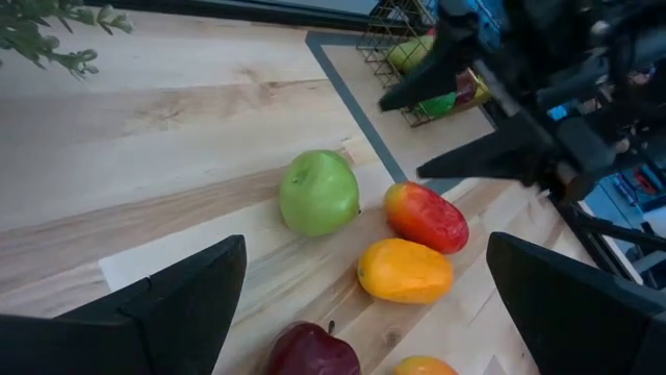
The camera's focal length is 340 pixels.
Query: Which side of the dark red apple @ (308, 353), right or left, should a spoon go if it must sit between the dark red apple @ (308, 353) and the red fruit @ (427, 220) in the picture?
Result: right
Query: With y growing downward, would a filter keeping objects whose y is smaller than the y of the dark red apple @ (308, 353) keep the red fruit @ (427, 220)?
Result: yes
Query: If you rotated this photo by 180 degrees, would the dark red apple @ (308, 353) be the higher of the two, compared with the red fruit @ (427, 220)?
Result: yes
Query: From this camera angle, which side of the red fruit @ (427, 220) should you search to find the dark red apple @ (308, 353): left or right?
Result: left
